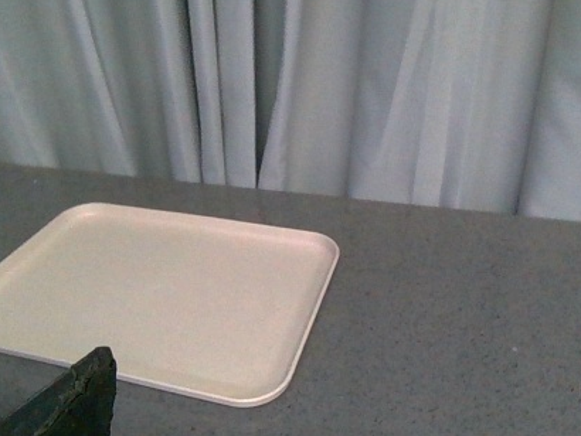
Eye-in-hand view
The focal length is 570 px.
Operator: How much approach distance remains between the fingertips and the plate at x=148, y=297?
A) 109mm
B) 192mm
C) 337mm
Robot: C
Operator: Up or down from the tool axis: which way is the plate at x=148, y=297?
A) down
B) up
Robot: A
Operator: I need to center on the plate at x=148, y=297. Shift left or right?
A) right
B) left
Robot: B
